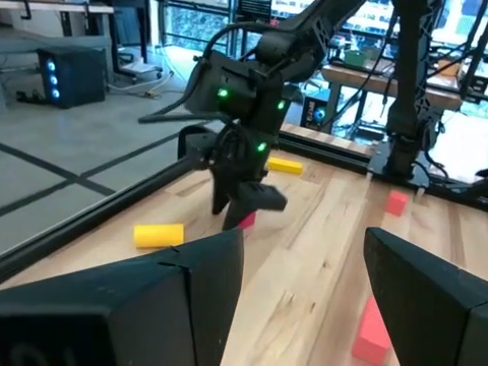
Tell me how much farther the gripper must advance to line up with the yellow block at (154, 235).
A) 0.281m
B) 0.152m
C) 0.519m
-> A
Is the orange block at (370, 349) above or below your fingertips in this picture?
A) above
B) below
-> B
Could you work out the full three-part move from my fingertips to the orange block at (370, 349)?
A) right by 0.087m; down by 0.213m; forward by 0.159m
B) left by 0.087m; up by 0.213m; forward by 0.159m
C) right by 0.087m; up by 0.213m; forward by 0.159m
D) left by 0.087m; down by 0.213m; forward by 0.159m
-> A
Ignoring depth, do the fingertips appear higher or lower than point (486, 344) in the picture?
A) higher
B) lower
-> A
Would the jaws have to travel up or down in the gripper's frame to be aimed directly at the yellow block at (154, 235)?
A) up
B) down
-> B
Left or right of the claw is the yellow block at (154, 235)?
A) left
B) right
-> A
